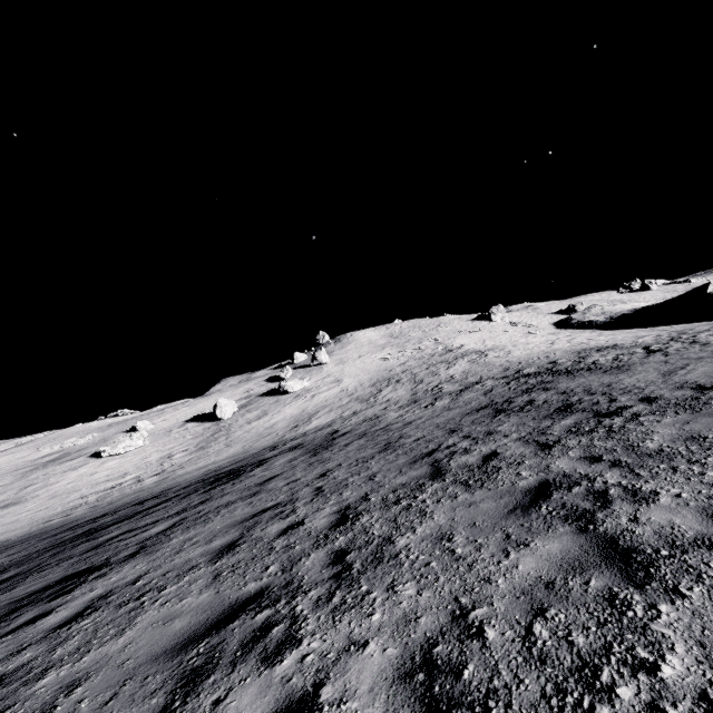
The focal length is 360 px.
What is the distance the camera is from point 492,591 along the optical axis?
317cm

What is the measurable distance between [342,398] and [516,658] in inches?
1198

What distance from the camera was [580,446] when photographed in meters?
6.30

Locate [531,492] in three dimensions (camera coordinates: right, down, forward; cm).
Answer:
(244, 190, 496)

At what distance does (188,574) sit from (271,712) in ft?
12.5

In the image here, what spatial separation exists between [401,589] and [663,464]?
3.86 meters

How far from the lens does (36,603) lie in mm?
6348

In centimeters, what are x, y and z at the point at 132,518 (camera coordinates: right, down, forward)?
(-769, 556, 1222)

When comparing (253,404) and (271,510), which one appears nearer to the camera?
(271,510)

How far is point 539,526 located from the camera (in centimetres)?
402

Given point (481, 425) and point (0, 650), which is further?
point (481, 425)

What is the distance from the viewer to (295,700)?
259cm

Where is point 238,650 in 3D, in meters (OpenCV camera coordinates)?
(-1.11, 2.76, 3.36)

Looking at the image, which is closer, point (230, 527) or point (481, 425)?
point (230, 527)

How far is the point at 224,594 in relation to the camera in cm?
458

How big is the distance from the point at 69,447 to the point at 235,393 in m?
17.9

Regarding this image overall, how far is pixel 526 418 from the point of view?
975cm

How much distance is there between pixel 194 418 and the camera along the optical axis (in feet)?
130

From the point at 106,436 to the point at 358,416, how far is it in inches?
1299

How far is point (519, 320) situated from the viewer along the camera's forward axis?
205 ft

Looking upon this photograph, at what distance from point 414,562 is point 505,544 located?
1.01m

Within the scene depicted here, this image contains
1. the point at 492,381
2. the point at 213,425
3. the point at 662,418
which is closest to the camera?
the point at 662,418

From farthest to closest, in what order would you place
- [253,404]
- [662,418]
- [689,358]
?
[253,404] → [689,358] → [662,418]
